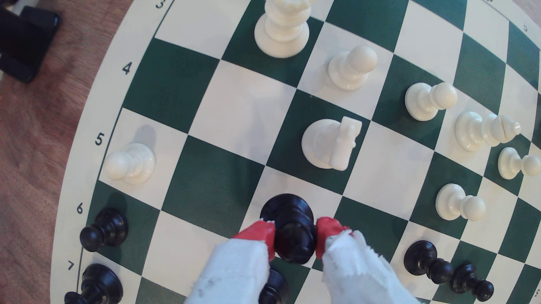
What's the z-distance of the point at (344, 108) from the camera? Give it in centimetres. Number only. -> 16
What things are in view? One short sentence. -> White and black chess pieces on a board, a gripper with red tips, a wooden surface and a dark object in the corner.
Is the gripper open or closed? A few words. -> Partly closed, around a black piece
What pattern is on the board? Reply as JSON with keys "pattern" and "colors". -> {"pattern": "checkered", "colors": ["green", "white"]}
